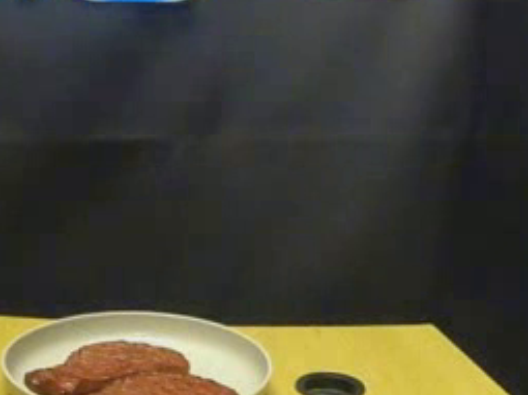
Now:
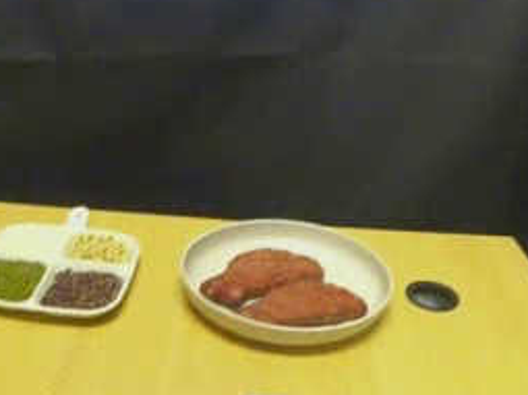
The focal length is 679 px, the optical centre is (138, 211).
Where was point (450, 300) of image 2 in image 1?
[353, 391]
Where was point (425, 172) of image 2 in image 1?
[324, 262]
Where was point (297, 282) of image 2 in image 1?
[150, 374]
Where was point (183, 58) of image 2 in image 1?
[37, 140]
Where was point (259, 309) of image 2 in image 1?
out of view
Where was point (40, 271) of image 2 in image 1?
out of view
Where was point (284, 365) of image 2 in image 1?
out of view
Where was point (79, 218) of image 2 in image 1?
out of view
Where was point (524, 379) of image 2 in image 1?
out of view
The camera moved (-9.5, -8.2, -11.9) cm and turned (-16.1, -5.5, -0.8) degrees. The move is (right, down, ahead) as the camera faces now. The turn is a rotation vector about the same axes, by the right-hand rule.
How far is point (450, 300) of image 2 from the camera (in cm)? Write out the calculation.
In image 1: (353, 391)
Lens distortion: too large to triangulate
Depth by eye ≈ 62.8 cm
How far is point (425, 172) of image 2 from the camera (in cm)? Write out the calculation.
In image 1: (324, 262)
Lens distortion: too large to triangulate
Depth by eye ≈ 86.1 cm
